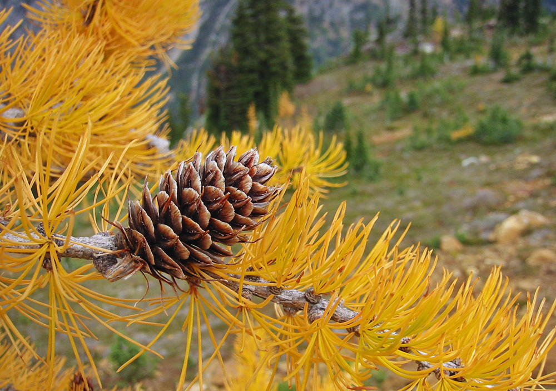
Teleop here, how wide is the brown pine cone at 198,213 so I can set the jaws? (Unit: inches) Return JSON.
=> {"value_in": 1.0}
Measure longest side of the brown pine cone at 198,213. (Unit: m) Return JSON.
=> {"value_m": 0.047}
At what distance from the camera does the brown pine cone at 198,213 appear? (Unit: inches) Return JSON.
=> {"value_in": 4.2}
